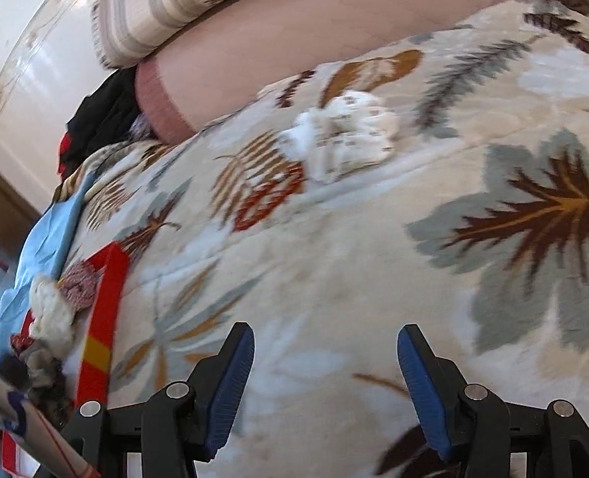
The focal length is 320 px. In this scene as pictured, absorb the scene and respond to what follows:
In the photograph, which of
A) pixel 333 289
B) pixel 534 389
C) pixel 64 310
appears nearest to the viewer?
pixel 534 389

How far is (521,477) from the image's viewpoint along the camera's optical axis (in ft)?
0.23

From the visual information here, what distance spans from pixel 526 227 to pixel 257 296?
171mm

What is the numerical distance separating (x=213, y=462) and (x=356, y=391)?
3.67 inches

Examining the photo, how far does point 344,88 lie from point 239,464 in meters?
0.36

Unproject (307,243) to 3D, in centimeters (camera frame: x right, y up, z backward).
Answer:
(0.8, -0.3, -21.0)

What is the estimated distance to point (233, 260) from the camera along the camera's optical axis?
0.24 metres

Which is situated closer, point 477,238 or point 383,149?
point 477,238

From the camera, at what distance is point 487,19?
311 mm

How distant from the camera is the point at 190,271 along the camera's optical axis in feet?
0.84

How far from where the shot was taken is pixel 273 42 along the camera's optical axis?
439mm

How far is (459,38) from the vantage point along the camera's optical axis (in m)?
0.30

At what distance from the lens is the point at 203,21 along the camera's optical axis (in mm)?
428

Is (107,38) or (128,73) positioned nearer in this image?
(107,38)

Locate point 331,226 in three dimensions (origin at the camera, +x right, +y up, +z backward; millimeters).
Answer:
(24, 8, -209)

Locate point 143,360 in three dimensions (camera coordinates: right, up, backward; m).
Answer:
(-0.124, -0.096, -0.219)

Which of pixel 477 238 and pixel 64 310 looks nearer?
pixel 477 238

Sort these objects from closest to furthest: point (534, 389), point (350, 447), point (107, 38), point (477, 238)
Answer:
1. point (534, 389)
2. point (350, 447)
3. point (477, 238)
4. point (107, 38)

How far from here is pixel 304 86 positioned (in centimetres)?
39.4

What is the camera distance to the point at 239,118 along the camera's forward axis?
433 mm

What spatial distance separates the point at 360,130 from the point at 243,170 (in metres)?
0.14

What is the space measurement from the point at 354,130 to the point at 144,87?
0.51 m

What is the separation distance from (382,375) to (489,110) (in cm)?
21.7
